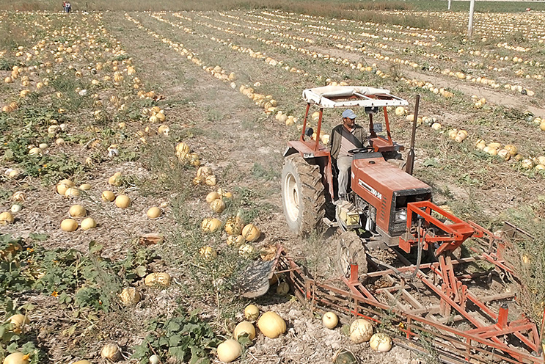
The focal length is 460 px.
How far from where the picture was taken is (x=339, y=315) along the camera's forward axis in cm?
498

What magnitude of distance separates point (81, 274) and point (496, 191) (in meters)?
6.90

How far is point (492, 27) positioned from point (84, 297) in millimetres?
38449

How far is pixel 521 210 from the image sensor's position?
7.29 metres

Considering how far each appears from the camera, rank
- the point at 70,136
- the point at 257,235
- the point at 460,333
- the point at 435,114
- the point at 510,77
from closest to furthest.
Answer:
1. the point at 460,333
2. the point at 257,235
3. the point at 70,136
4. the point at 435,114
5. the point at 510,77

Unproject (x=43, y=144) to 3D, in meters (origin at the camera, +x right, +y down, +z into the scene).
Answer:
(-4.99, -0.81, 10.16)

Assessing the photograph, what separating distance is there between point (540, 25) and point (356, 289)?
137ft

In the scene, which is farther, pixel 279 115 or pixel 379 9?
pixel 379 9

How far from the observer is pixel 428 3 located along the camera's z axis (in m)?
79.1

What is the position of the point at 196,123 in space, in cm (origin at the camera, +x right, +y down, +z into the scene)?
(-195, -147, 1191)

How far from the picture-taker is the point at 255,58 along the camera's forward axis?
68.2 feet

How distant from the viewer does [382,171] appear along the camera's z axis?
5447 mm

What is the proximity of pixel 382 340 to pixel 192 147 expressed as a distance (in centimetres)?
672

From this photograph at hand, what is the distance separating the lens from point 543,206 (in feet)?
24.7

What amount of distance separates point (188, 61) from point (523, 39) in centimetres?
1927

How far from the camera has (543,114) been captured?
13.2 m

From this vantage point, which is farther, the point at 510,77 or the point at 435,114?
the point at 510,77

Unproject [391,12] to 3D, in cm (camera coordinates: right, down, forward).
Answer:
(1219, -1724, 4845)

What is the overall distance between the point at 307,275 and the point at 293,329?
2.65ft

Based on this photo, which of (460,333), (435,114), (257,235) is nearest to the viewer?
(460,333)

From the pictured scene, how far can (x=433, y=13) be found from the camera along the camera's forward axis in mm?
52616

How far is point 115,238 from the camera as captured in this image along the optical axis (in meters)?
6.65

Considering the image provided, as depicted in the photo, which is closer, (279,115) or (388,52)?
(279,115)
